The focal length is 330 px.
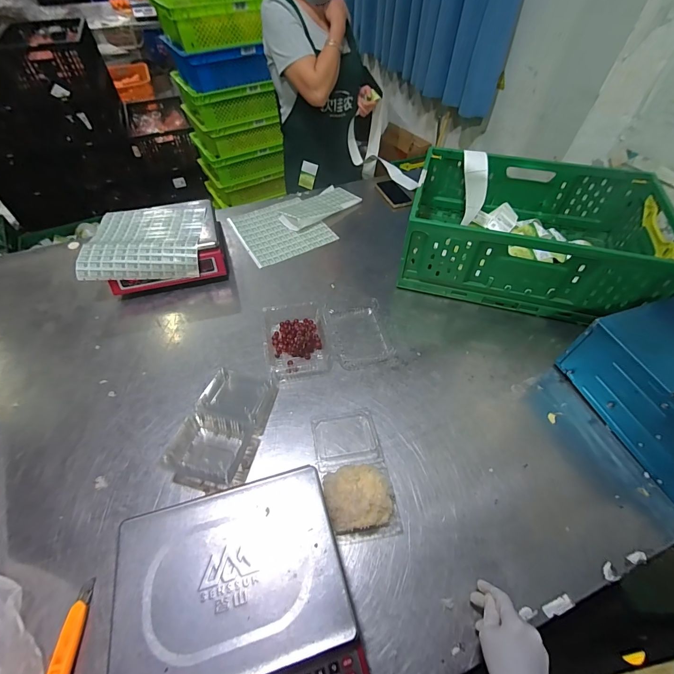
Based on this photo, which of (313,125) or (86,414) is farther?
(313,125)

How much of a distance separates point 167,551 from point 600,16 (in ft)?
6.607

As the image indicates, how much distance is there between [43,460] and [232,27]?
5.644 ft

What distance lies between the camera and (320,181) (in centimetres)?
134.2

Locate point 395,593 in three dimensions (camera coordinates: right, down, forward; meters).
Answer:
(0.092, 0.403, 0.527)

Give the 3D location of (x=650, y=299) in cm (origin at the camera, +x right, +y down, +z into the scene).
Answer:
(69.2, -8.2, 74.7)

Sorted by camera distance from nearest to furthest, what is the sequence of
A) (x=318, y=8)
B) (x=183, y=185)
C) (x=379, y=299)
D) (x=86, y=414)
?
1. (x=86, y=414)
2. (x=379, y=299)
3. (x=318, y=8)
4. (x=183, y=185)

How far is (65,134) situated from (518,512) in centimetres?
249.5

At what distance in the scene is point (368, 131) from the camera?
1.309 meters

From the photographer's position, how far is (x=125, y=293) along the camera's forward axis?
2.824ft

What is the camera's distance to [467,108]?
173.7cm

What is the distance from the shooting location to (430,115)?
2.104m

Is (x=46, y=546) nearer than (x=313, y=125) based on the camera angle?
Yes

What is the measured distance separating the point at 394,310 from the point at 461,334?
0.694ft

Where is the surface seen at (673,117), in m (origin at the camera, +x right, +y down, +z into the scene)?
(0.809, -0.527, 0.813)

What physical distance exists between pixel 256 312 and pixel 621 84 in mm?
1131

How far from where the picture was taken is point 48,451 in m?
0.645

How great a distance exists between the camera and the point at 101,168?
1866 mm

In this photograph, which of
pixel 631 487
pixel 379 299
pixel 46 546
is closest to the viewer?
pixel 46 546

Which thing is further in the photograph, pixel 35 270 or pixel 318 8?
pixel 318 8

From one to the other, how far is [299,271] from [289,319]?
0.192 m

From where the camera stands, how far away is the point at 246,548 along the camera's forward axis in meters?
0.470

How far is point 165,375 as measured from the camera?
74.9 centimetres
